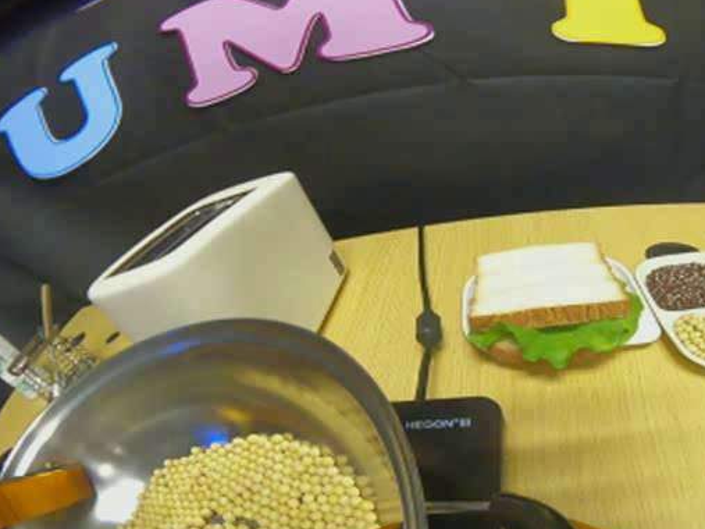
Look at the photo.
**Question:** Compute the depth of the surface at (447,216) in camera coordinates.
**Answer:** 26.7 inches.

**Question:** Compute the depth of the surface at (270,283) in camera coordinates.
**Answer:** 12.5 inches.

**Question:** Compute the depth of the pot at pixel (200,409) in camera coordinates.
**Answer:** 9.1 inches.

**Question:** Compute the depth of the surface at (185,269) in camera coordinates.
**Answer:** 10.2 inches.

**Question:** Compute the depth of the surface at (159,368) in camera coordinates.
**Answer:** 8.9 inches.

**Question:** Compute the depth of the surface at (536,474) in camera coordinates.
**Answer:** 6.4 inches.

